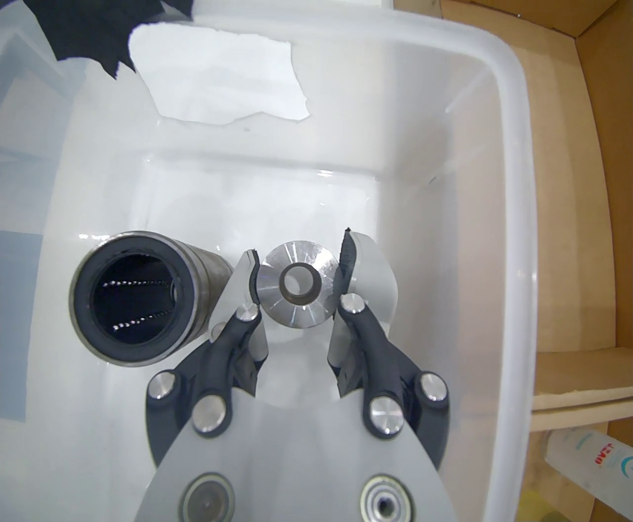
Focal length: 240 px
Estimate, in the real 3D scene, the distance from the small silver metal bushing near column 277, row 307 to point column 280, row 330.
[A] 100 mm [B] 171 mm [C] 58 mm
[C]
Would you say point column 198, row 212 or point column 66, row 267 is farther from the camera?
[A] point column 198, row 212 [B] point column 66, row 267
[A]
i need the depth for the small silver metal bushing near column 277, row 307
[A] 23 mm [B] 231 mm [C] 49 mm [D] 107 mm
[D]
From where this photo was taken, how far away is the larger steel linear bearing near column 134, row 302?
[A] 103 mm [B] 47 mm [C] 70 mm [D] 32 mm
[A]
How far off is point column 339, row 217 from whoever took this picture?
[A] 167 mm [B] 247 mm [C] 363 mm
[A]
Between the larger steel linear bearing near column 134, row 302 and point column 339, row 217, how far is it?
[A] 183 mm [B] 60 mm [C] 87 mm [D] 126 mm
[D]
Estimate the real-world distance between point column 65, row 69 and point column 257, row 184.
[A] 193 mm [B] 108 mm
[B]
